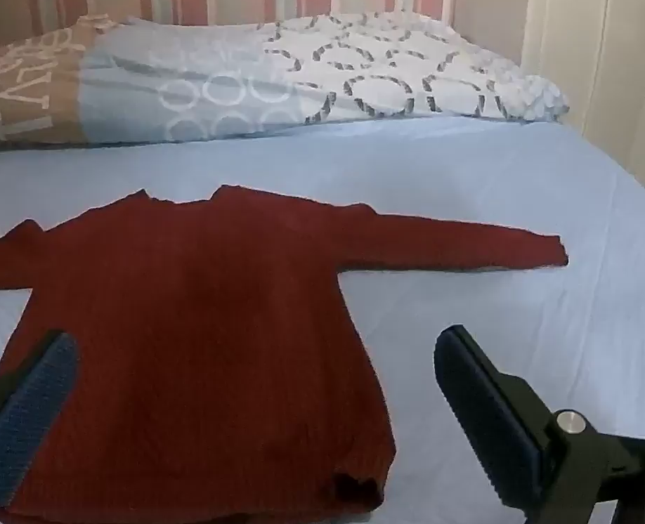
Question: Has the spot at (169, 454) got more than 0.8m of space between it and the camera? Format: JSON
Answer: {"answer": false}

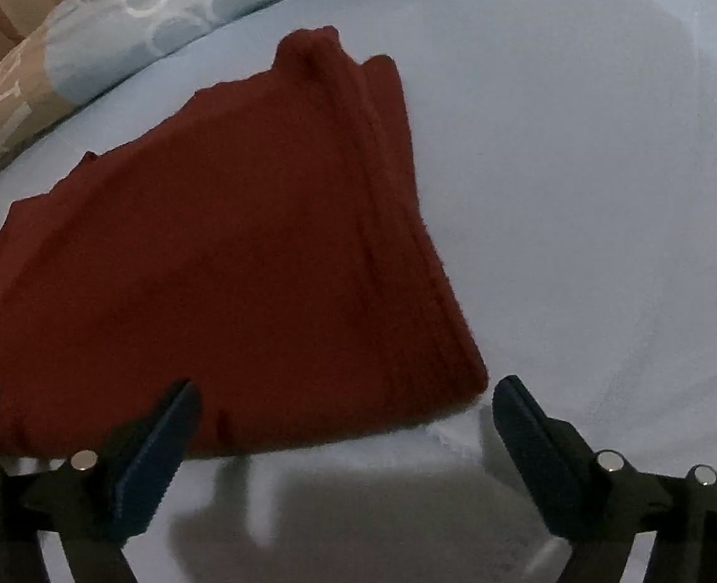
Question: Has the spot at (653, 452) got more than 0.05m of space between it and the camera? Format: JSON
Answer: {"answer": true}

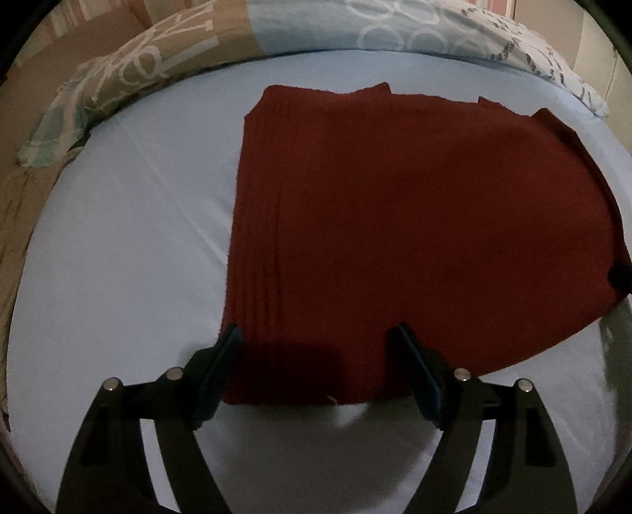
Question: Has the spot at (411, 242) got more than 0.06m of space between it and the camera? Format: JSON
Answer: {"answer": true}

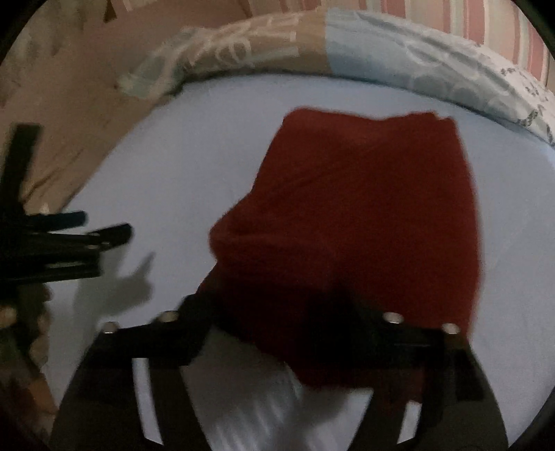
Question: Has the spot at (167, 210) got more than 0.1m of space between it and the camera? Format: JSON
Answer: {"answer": true}

